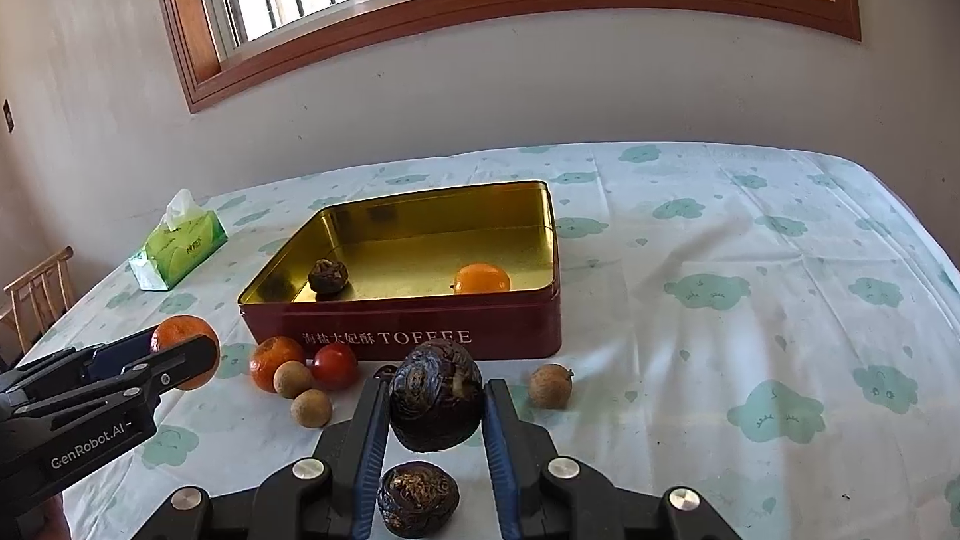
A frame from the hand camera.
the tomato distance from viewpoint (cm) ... 25.6
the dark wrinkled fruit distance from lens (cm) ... 11.2
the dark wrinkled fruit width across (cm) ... 2.7
